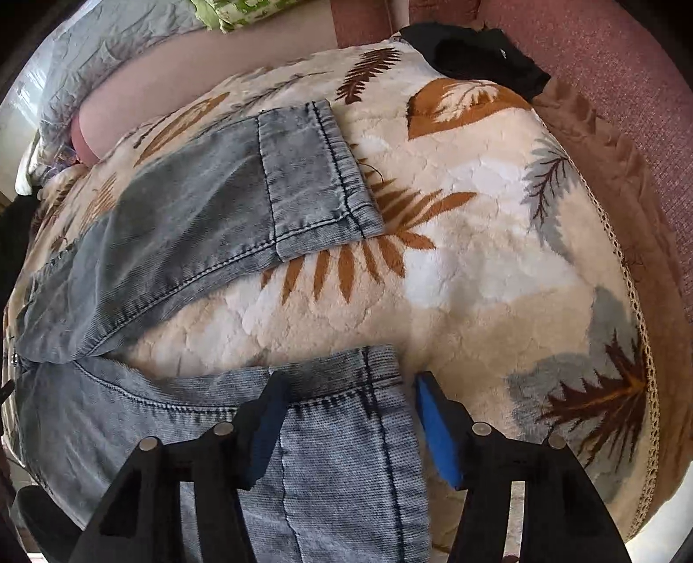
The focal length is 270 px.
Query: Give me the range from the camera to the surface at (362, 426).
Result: about 10.3 cm
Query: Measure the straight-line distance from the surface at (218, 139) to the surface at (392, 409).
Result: about 24.5 cm
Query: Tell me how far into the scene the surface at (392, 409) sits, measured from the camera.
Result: about 10.3 cm
